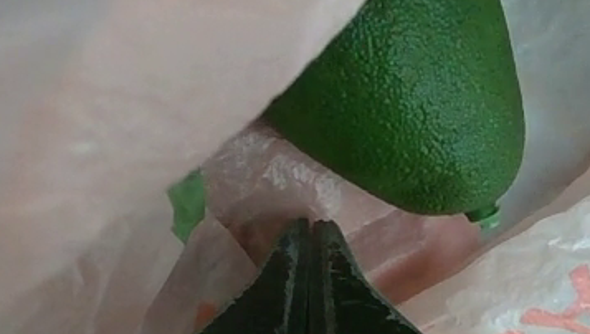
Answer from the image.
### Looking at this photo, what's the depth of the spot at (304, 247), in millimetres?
131 millimetres

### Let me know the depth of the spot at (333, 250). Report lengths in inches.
4.9 inches

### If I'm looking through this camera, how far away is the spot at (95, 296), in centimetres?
14.1 centimetres

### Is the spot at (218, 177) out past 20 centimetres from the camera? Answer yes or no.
No

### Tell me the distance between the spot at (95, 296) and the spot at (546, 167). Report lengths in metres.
0.105 metres

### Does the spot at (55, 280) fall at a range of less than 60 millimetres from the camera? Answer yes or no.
No

